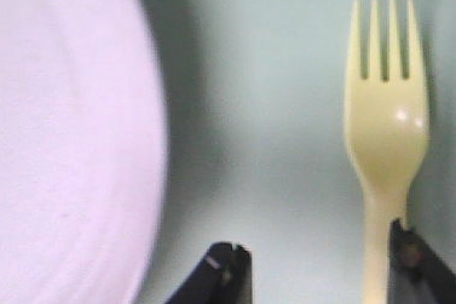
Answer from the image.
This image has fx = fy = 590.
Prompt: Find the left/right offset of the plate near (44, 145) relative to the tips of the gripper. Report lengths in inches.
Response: left: 3.6 in

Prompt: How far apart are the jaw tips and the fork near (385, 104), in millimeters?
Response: approx. 82 mm

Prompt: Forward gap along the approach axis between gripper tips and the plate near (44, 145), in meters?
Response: approx. 0.089 m

